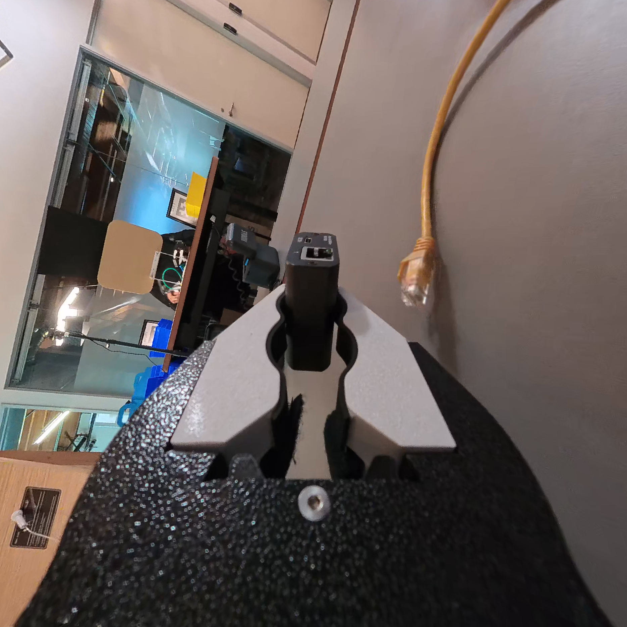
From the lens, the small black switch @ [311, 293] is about 10.6 cm away.
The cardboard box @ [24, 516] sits 32.2 cm from the camera.
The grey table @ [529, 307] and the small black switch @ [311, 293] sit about 8.3 cm from each other.
